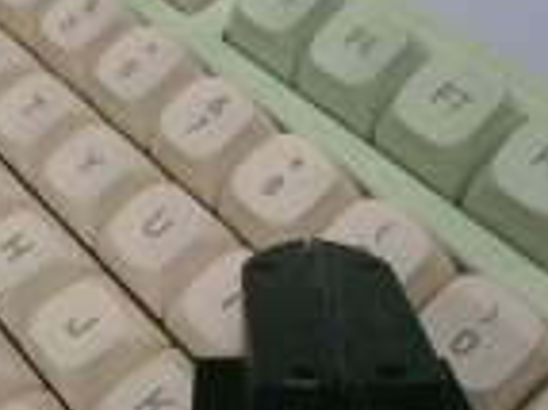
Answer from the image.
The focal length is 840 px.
[INFO] the spot at pixel (496,385) distance from lens: 10.7 cm
[INFO] the spot at pixel (116,235) → the spot at pixel (538,32) length: 11.2 cm
[INFO] line length the spot at pixel (143,289) to the spot at pixel (477,408): 5.2 cm
[INFO] lens-to-spot at pixel (143,289) distance: 12.8 cm
[INFO] how much farther the spot at pixel (538,32) is than the spot at pixel (193,113): 5.1 cm
[INFO] farther from lens, the spot at pixel (116,235) or the spot at pixel (488,342): The spot at pixel (116,235)
[INFO] range to the spot at pixel (477,408): 10.7 cm
